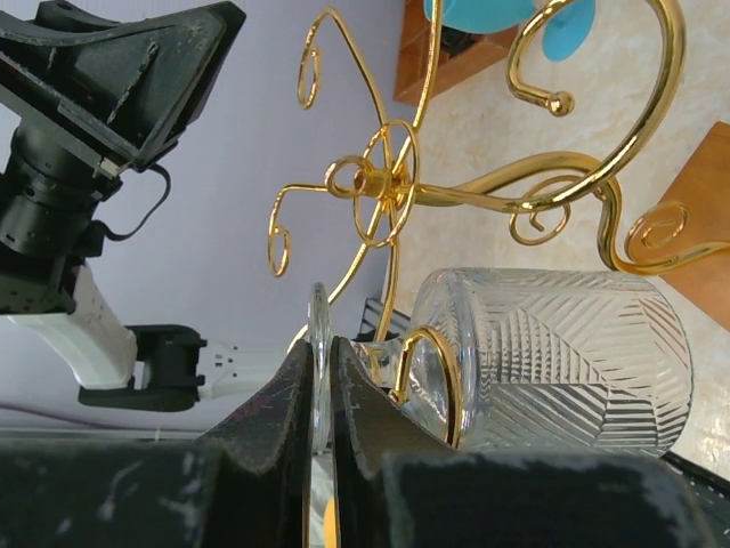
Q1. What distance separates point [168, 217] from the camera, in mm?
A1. roughly 807mm

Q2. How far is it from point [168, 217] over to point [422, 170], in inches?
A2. roughly 17.2in

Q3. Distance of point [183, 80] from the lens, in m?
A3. roughly 0.244m

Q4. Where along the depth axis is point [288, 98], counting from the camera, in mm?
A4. roughly 847mm

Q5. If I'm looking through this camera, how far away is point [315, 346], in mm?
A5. roughly 132mm

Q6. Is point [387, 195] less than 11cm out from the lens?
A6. no

